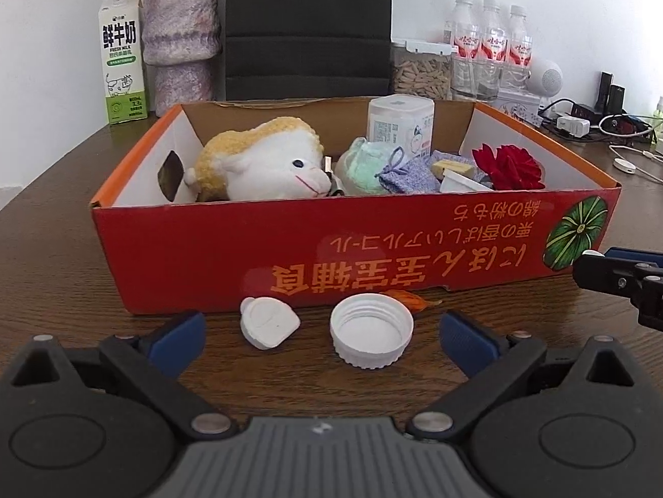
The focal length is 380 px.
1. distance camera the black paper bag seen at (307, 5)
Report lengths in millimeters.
498
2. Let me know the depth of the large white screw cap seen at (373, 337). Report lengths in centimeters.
17.7
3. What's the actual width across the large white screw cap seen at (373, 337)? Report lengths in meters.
0.041
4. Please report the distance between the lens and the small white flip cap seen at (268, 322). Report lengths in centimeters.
18.3
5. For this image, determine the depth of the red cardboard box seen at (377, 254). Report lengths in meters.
0.190
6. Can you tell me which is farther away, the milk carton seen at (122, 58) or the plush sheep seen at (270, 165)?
milk carton
